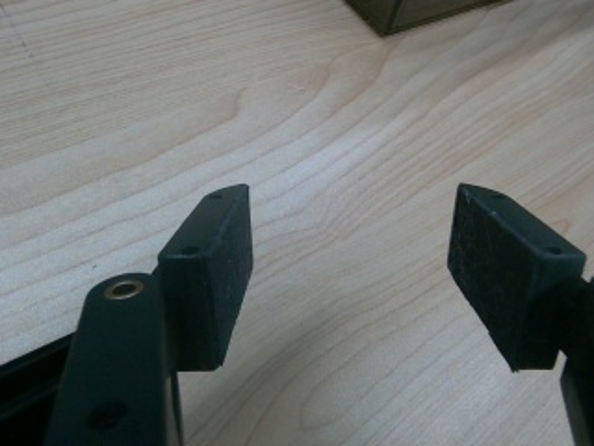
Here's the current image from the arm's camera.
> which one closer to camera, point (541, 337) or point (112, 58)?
point (541, 337)
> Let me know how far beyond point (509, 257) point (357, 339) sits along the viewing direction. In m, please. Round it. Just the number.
0.06
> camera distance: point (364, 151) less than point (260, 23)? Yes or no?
yes
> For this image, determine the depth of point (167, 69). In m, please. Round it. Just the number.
0.19
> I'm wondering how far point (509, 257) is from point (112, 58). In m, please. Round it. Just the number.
0.18
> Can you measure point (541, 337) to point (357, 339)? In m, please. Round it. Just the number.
0.07
